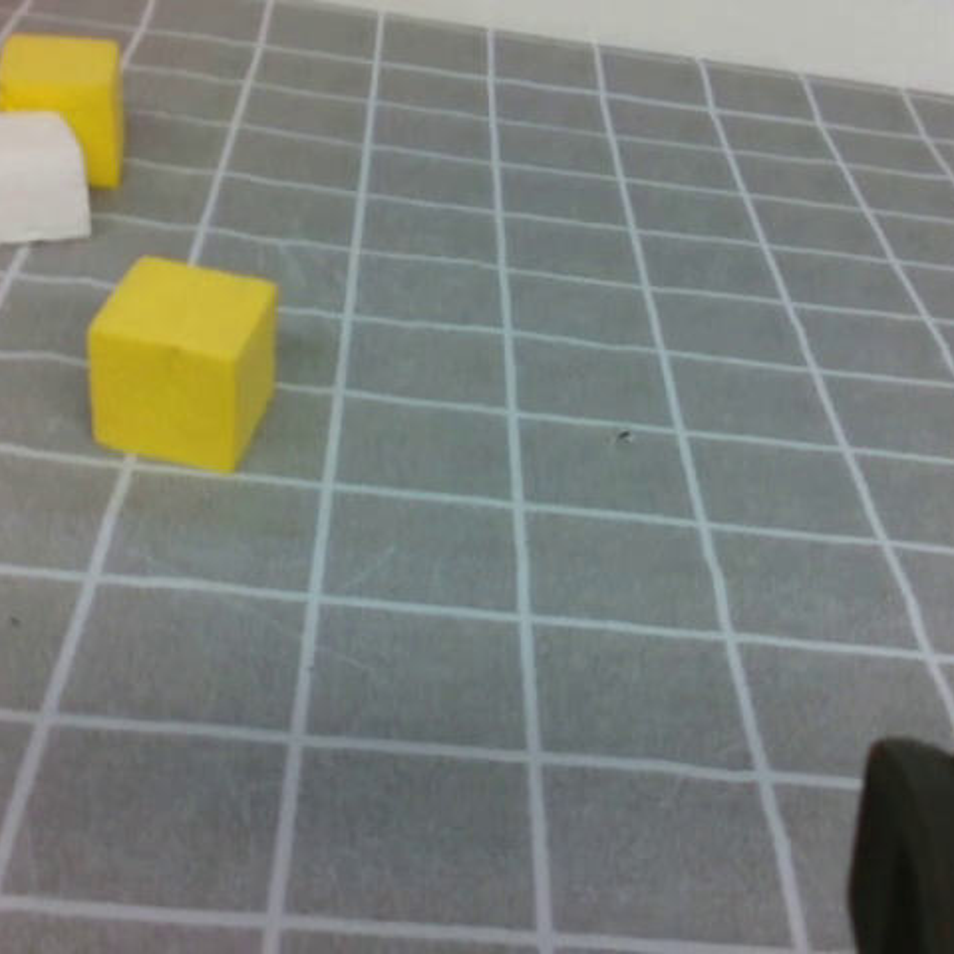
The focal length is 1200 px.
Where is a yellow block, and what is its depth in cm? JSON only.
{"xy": [60, 74], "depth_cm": 37.4}
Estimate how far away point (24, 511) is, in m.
0.278
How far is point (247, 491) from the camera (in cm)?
29.5
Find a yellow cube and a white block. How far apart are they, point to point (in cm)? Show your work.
Yellow cube: at (183, 332), depth ≈ 28.1 cm
White block: at (16, 163), depth ≈ 34.7 cm
Gap across the image ≈ 8.5 cm
Depth gap = 34.7 - 28.1 = 6.6 cm
Total distance = √(gap across the image² + depth gap²) = √(8.5² + 6.6²) = 10.8 cm
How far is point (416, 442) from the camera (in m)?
0.320
